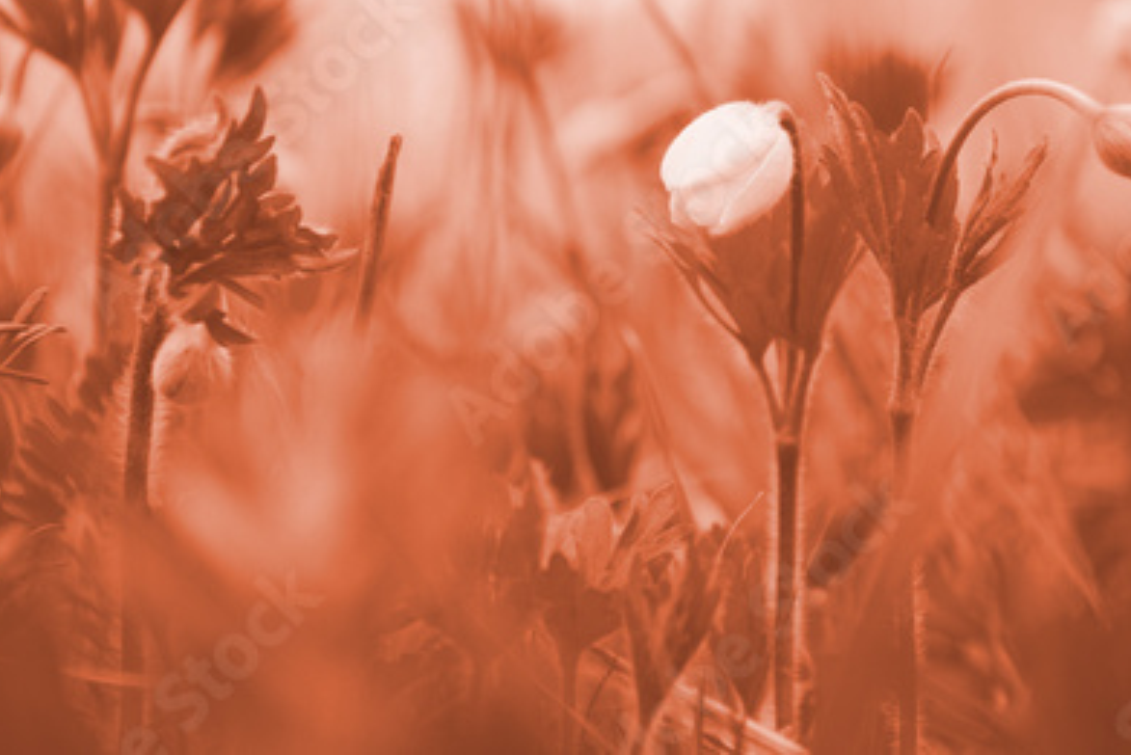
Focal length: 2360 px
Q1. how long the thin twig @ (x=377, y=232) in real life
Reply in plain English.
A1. About 3 centimeters, I think.

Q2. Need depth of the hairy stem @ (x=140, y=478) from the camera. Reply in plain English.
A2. Its depth is about 33 centimeters.

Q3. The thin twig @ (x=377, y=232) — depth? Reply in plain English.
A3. About 33 centimeters from the camera.

